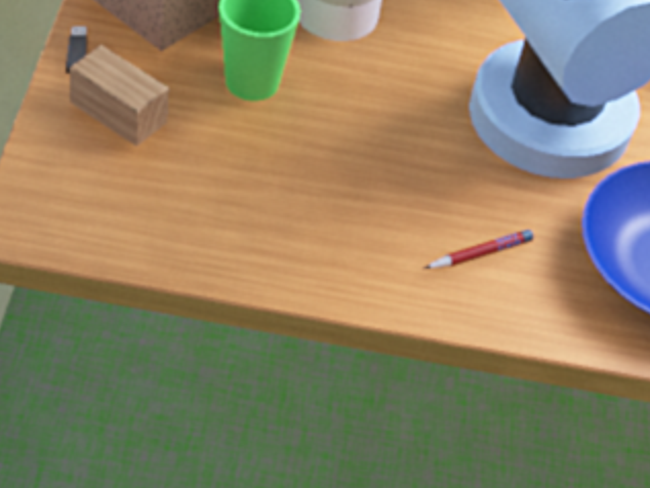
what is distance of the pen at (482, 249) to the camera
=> 1.17 m
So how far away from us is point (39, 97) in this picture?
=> 1.23 m
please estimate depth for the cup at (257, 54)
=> 1.20 m
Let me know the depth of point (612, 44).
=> 1.13 m
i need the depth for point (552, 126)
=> 1.23 m
